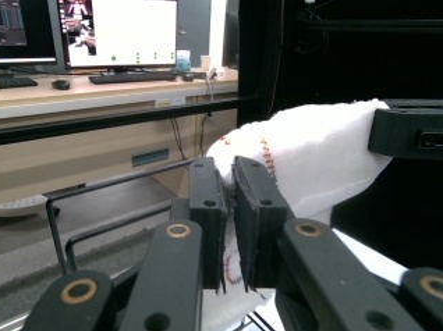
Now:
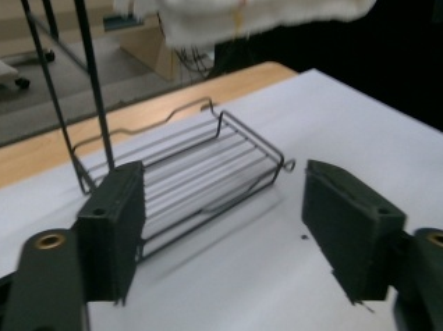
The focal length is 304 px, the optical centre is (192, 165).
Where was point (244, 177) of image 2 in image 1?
out of view
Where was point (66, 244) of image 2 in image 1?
on the gripper
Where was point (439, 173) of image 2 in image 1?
out of view
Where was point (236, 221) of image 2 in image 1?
out of view
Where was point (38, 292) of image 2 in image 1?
on the gripper
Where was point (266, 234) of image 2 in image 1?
out of view
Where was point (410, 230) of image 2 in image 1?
out of view
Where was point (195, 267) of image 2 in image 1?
out of view
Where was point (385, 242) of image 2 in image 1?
on the gripper
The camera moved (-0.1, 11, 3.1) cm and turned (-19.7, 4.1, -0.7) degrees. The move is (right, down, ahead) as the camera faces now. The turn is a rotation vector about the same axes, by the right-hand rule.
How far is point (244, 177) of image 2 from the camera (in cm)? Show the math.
Match in image 1: out of view, so can't triangulate
Depth by eye ≈ 37.7 cm
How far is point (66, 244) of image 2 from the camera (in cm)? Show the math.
Match in image 1: it moves with the camera, so can't triangulate
Depth by eye ≈ 6.4 cm
